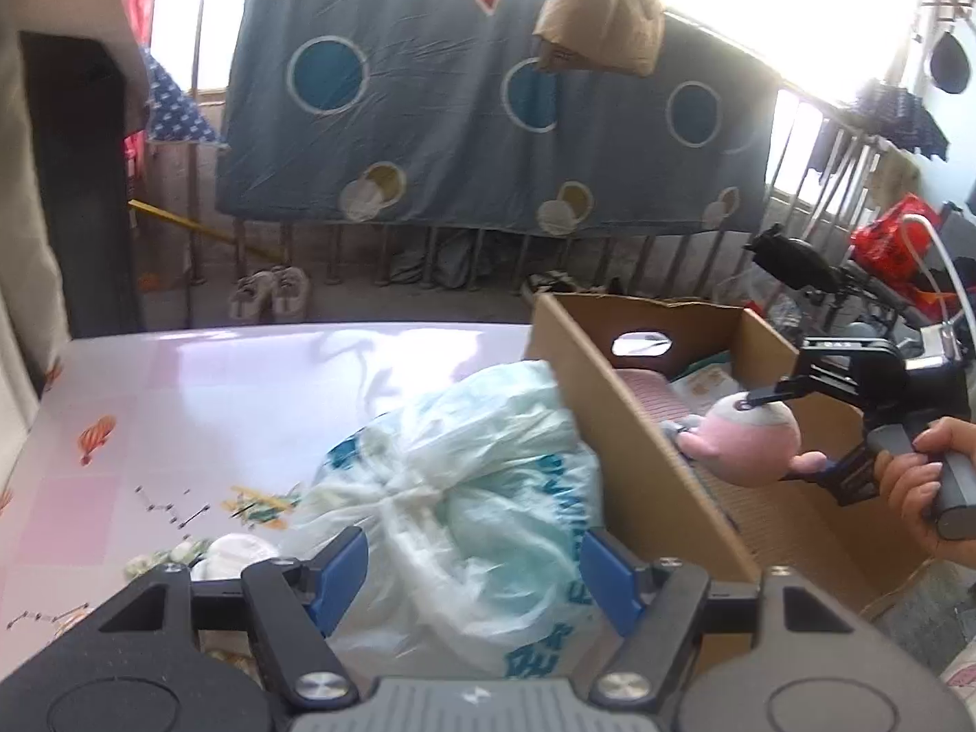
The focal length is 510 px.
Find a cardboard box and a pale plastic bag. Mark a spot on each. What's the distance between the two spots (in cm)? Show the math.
Cardboard box: at (856, 551), depth ≈ 39.8 cm
Pale plastic bag: at (470, 489), depth ≈ 31.2 cm
Gap in the image plane ≈ 39.9 cm
Depth gap = 39.8 - 31.2 = 8.6 cm
Distance = sqrt(gap in the image plane^2 + depth gap^2) = sqrt(39.9^2 + 8.6^2) = 40.8 cm
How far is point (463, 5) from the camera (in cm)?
104.2
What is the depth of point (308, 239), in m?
1.50
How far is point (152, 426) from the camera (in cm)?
42.3
